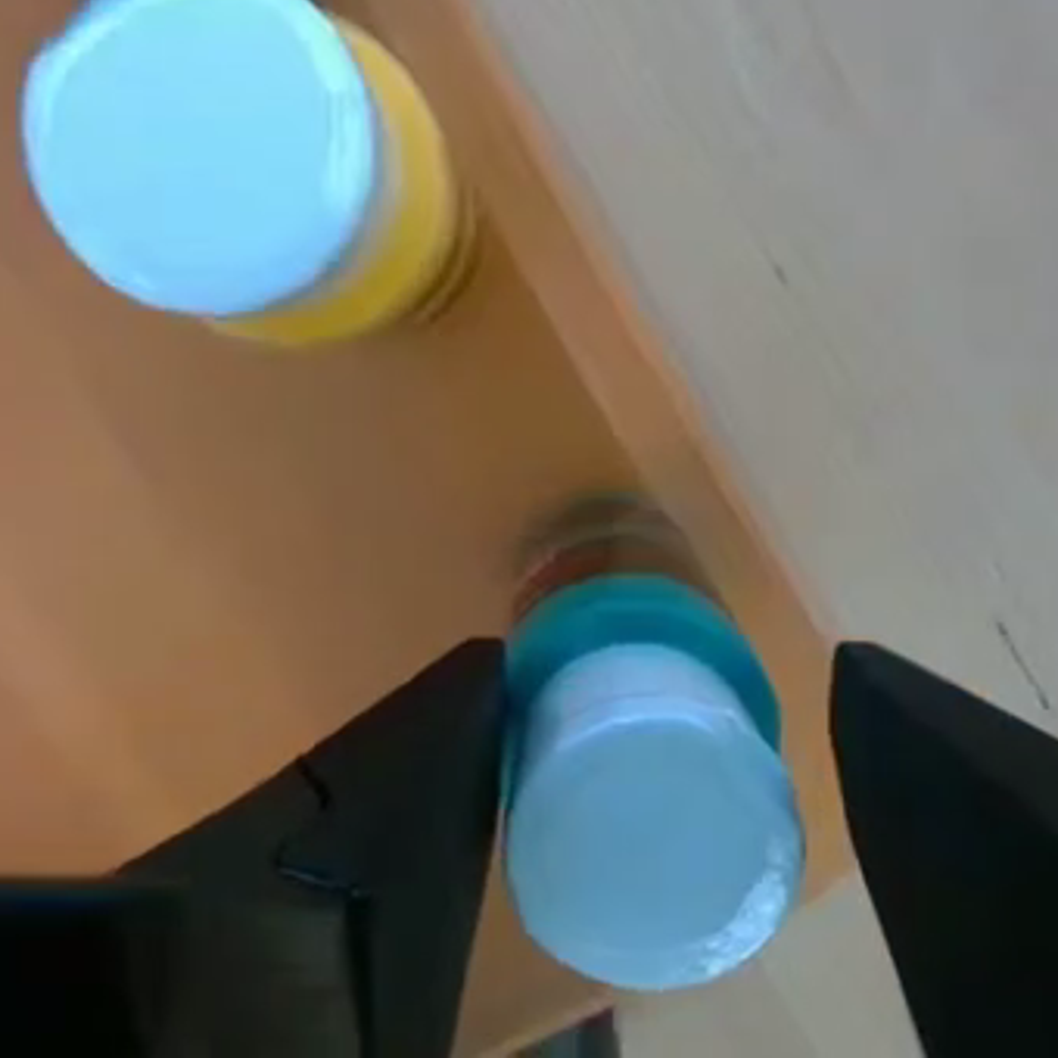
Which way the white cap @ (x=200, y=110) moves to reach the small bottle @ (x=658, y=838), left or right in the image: right.
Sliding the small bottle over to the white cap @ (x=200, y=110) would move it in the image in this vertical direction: up.
